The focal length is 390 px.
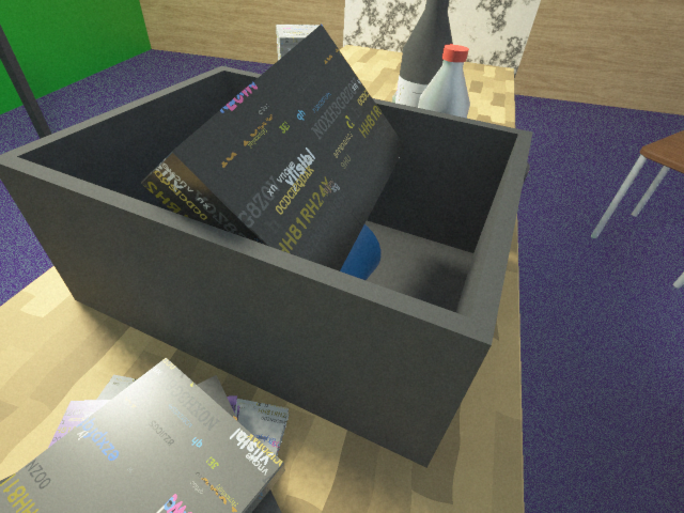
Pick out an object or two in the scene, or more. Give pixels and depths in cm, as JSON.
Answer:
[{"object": "box", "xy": [288, 158], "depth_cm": 30.0}]

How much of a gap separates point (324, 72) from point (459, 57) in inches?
8.42

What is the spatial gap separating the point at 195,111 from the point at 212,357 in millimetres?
307

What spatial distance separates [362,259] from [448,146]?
16.9 cm

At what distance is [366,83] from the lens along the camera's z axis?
1.006 meters

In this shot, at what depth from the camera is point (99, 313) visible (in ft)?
1.357

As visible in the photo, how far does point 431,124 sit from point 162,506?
0.417 meters

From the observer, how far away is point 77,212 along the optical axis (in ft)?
0.993

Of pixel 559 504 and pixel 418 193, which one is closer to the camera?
pixel 418 193

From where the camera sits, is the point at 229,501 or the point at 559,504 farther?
the point at 559,504

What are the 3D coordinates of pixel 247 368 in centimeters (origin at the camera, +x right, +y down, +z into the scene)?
(-8.4, 10.0, 34.4)

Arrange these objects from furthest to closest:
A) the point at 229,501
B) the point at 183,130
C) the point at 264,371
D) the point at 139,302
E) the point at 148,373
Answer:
the point at 183,130 → the point at 139,302 → the point at 264,371 → the point at 148,373 → the point at 229,501

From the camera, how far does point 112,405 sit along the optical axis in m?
0.276

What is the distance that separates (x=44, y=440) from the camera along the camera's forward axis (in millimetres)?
316

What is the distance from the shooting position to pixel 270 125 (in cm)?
29.5

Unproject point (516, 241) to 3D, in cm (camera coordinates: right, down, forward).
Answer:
(24.6, -2.2, 54.5)

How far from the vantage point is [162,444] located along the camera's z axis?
258 millimetres

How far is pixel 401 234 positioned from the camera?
0.537m
